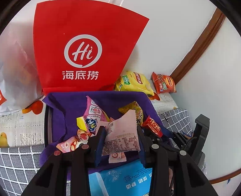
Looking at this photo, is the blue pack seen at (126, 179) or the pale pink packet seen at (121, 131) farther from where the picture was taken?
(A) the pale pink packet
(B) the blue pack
B
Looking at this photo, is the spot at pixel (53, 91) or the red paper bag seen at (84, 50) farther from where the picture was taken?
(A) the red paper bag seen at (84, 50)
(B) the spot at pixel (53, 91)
B
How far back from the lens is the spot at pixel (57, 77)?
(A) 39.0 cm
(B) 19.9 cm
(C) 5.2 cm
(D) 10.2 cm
B
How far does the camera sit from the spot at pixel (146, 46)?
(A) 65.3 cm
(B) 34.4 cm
B
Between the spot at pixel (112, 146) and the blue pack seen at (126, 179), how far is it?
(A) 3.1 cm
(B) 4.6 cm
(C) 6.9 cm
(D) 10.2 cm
D
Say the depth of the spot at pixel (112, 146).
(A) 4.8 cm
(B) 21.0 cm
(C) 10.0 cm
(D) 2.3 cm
C
